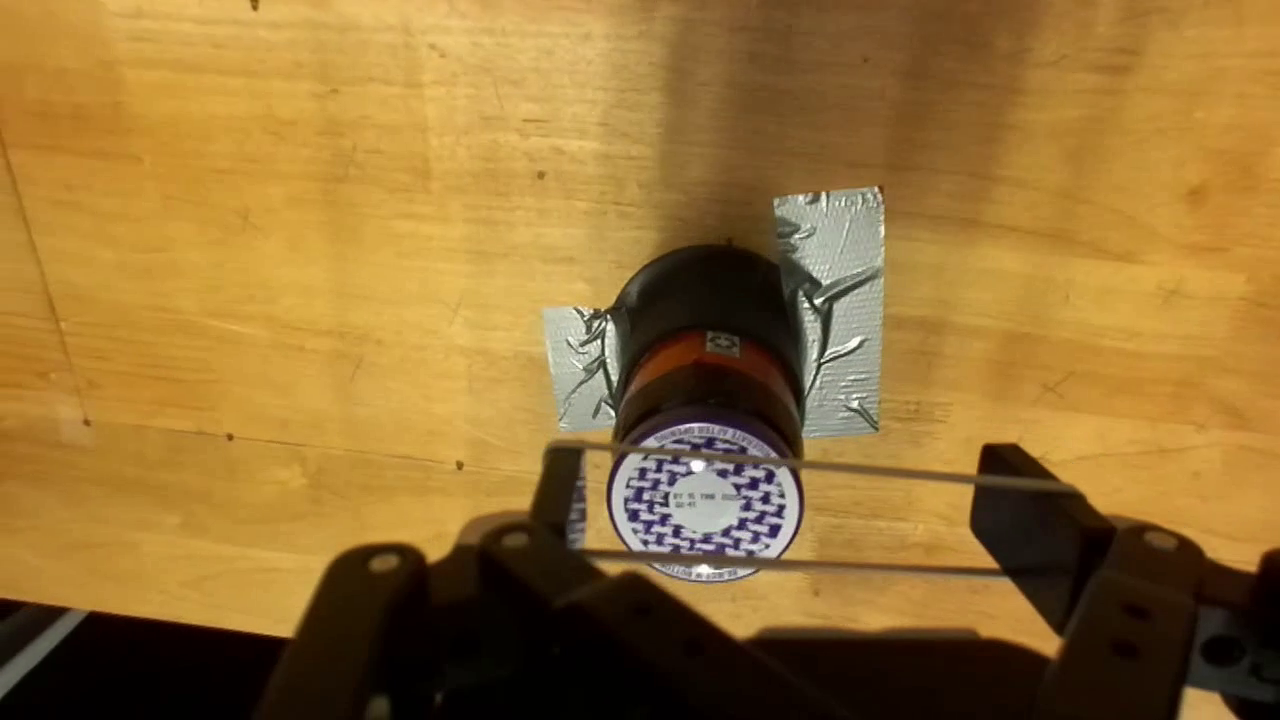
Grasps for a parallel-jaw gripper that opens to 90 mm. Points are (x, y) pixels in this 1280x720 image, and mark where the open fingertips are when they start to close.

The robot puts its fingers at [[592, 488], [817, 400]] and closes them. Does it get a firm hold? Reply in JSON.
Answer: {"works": true}

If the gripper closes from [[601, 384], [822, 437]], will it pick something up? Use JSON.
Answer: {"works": true}

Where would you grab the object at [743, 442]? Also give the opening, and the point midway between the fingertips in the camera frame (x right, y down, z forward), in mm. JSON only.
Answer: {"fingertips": [[579, 436], [831, 452]], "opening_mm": 90, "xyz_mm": [21, 29, 262]}

